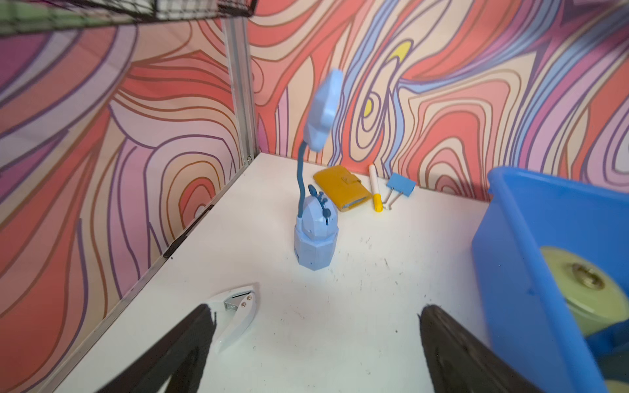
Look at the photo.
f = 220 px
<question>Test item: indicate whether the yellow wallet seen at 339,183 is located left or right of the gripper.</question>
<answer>right</answer>
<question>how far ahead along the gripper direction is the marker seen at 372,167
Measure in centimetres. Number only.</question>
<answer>41.4</answer>
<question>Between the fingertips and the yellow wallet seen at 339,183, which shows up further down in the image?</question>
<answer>the fingertips</answer>
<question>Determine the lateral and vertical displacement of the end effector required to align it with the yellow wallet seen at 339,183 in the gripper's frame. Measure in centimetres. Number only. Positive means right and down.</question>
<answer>[4.8, 9.4]</answer>
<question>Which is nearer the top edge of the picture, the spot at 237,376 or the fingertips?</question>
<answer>the fingertips</answer>
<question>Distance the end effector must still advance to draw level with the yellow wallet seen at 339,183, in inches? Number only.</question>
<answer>13.3</answer>
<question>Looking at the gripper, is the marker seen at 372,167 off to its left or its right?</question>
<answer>right</answer>
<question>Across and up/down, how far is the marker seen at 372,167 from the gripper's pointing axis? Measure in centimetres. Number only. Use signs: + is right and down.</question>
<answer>[13.1, 9.0]</answer>
